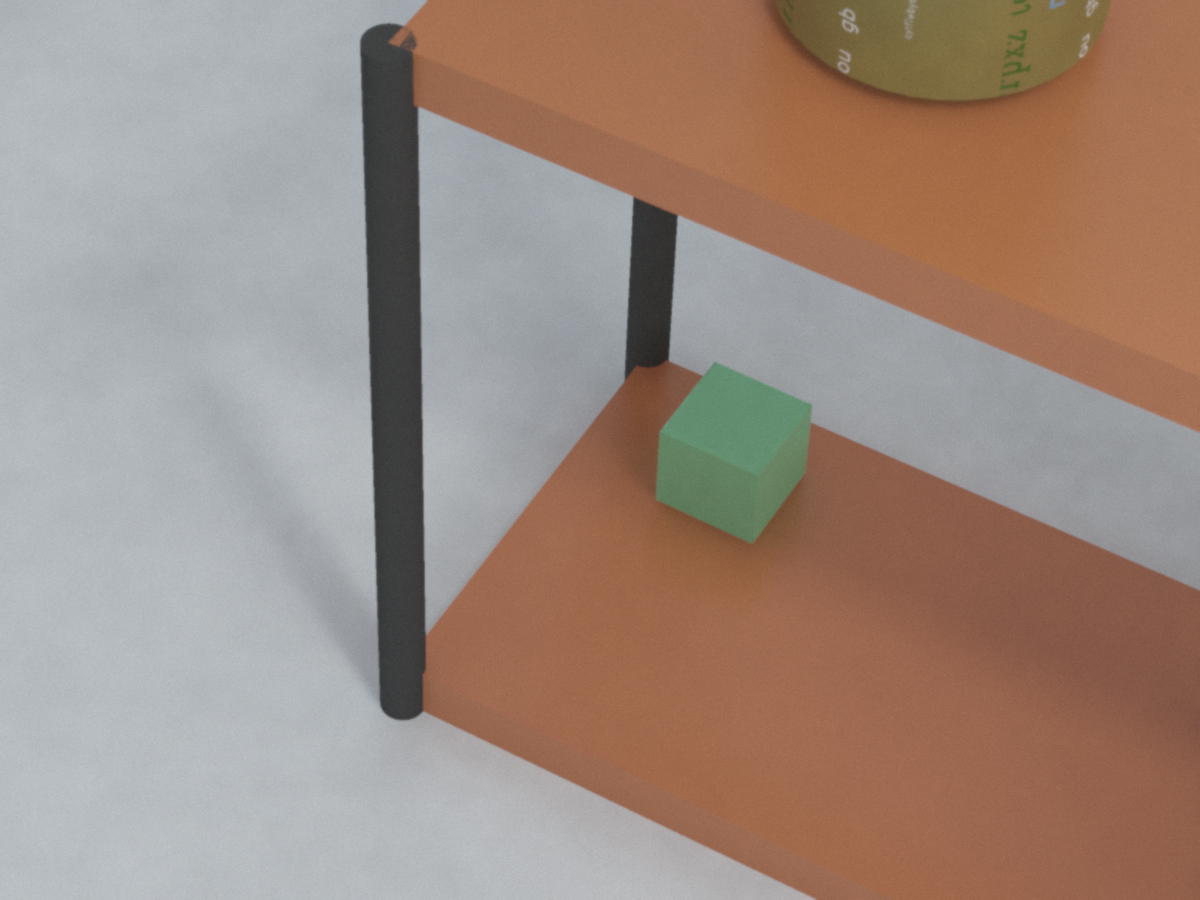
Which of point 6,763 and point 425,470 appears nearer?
point 6,763

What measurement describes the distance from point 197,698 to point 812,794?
19.3 cm

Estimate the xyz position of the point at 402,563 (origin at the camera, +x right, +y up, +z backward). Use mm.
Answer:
(-58, -33, -1036)

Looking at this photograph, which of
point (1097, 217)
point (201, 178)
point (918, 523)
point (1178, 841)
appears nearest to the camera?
point (1097, 217)

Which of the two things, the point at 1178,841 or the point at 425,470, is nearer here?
the point at 1178,841

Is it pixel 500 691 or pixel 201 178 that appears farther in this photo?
pixel 201 178

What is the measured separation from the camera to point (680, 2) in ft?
2.976

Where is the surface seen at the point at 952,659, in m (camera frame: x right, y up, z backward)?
(0.108, -0.064, -1.091)

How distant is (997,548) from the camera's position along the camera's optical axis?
112.1cm

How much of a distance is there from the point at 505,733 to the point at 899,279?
0.906 feet

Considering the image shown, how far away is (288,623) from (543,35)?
0.283 m

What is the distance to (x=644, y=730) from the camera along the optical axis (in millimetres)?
1069

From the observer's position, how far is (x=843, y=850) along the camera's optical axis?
1042mm

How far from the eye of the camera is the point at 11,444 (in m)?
1.163

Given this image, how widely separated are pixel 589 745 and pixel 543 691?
25 mm

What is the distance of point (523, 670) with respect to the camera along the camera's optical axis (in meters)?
1.083

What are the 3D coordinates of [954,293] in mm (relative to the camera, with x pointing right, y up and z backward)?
(85, 37, -849)

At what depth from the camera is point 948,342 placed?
1.205 m

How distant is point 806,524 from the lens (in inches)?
44.31

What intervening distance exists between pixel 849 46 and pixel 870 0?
0.018 meters

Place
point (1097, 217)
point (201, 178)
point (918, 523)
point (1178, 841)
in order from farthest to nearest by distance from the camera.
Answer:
point (201, 178), point (918, 523), point (1178, 841), point (1097, 217)

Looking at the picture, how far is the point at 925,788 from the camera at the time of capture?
105.8 centimetres

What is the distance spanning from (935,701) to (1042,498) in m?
0.109
